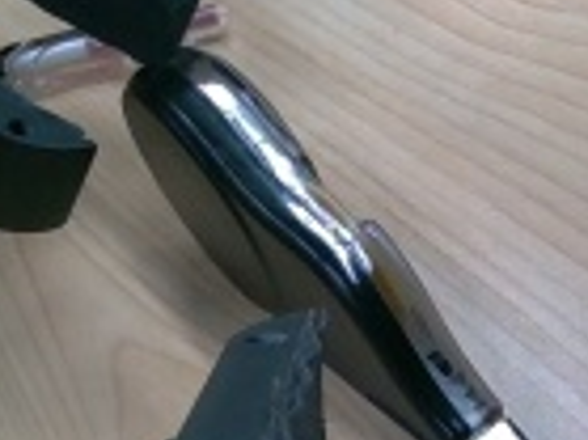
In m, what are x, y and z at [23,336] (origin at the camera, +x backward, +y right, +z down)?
(-0.198, -0.055, 0.025)

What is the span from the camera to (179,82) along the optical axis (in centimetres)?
16.3

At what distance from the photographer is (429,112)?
0.210 m

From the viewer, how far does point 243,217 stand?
0.157m

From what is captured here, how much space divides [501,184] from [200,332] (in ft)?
0.221

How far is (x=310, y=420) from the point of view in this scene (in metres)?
0.084

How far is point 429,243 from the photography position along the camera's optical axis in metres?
0.181

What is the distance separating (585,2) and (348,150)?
2.77 inches

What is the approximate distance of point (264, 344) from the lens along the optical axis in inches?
3.46

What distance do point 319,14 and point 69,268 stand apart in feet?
0.315

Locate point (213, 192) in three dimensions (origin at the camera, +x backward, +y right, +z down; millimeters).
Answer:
(-161, -13, -4)

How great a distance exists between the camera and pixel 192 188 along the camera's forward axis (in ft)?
0.556

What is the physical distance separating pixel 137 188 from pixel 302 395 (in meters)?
0.147

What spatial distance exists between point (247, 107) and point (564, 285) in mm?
64

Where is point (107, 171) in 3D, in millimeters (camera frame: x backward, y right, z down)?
(-230, -43, -11)

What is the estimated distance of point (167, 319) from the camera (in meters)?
0.188

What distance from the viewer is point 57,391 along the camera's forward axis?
183 millimetres

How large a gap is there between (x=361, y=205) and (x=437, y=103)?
0.034 metres
